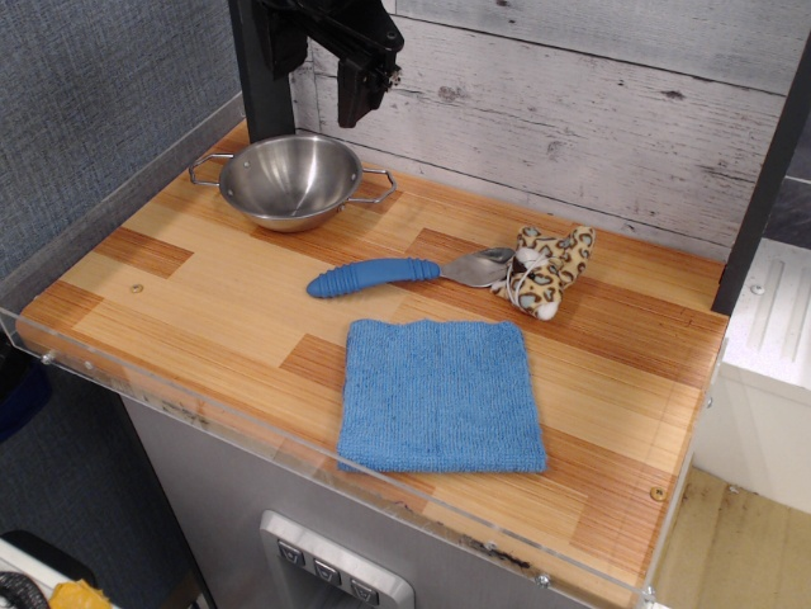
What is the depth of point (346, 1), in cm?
38.1
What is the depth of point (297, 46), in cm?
44.0
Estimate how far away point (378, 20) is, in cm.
38.0
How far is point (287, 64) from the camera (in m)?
0.44
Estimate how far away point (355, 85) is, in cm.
39.3
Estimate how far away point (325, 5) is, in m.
0.37
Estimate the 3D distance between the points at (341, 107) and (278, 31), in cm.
5.4
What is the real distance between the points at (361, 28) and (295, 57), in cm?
8.2
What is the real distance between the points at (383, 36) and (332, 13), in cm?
2.8
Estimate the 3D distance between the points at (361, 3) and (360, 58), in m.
0.03
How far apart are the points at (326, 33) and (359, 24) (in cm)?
2.8
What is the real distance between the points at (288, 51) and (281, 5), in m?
0.03
